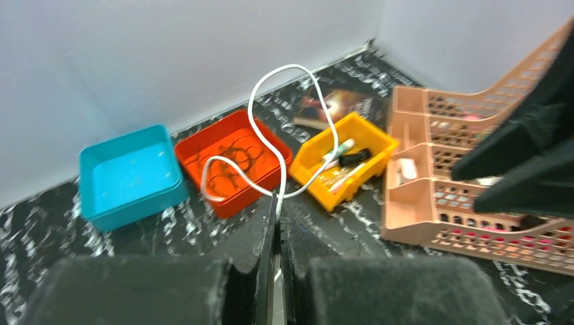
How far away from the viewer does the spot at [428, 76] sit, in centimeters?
81.4 cm.
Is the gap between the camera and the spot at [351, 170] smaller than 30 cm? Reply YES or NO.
NO.
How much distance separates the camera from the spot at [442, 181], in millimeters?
491 mm.
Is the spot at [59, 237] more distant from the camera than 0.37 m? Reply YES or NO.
YES.
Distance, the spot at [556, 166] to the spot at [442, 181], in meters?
0.352 m.
